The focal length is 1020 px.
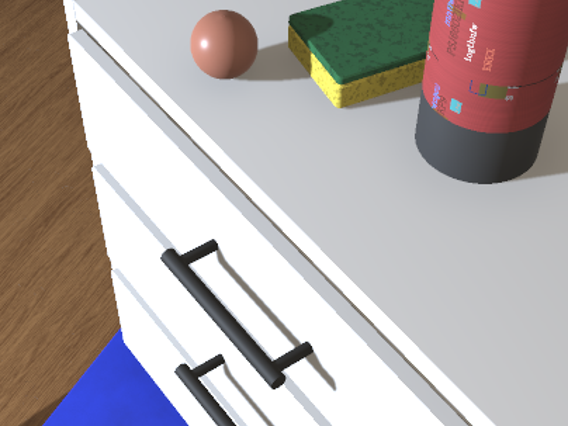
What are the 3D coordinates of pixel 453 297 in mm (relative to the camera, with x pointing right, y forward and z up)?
(91, 544, -45)

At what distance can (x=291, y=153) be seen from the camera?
0.619 m

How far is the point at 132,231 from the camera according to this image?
2.632 ft

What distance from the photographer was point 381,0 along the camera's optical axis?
68.3 cm

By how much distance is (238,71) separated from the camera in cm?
64.7

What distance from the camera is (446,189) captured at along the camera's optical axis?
60.0 centimetres

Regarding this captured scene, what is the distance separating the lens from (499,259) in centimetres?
56.3

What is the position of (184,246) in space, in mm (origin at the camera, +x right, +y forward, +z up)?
(-69, 716, -24)

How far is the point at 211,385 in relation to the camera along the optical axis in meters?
0.826

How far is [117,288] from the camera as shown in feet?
3.014
